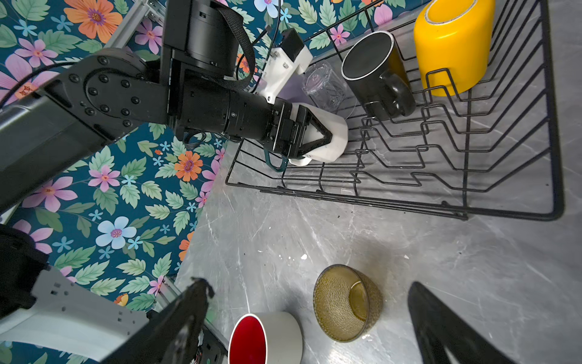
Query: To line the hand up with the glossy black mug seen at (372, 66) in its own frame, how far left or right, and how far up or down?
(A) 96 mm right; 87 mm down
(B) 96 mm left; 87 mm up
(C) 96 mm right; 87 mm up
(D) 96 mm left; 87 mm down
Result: (C)
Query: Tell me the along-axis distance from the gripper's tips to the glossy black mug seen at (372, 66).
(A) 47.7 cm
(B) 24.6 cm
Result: (B)
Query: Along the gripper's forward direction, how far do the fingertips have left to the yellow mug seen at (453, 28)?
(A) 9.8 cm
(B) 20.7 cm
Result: (B)
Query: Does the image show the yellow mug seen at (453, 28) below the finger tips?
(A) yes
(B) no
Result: (B)
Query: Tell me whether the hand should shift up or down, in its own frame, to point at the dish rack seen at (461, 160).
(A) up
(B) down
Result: (B)
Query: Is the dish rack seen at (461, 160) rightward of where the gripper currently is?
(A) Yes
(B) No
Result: (A)
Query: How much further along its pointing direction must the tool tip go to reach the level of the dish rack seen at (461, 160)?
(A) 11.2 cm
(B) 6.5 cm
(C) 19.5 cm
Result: (C)
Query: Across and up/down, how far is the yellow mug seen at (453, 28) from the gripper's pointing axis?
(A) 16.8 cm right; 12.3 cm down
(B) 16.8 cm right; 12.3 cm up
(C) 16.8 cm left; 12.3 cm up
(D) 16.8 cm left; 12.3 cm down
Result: (B)
